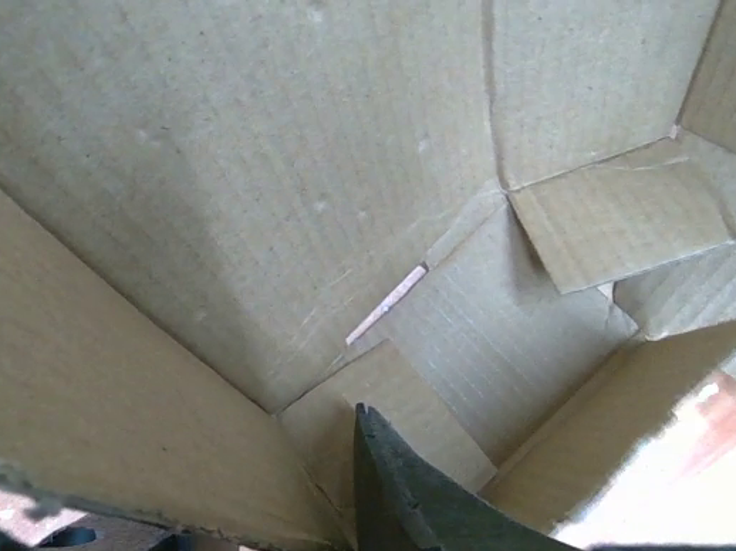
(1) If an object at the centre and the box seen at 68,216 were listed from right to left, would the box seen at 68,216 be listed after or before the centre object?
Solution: after
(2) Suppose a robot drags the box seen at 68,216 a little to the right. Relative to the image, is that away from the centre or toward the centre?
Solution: toward the centre
